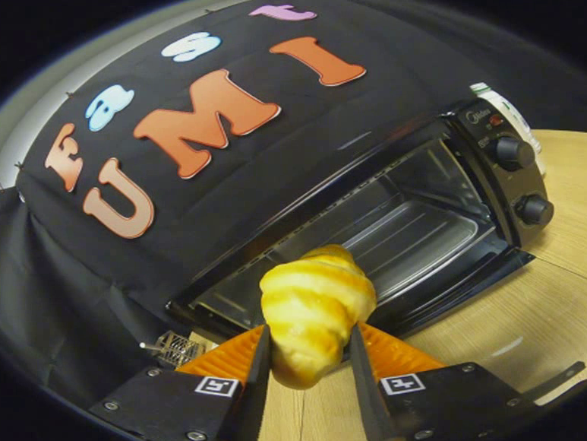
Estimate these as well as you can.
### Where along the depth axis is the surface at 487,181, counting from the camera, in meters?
Roughly 0.142 m

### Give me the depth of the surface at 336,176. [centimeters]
Roughly 15.7 cm

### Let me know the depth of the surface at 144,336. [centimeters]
Roughly 82.7 cm

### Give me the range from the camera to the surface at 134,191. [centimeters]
Roughly 74.2 cm

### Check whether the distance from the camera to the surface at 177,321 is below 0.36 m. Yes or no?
Yes

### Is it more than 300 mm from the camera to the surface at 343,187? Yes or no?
No

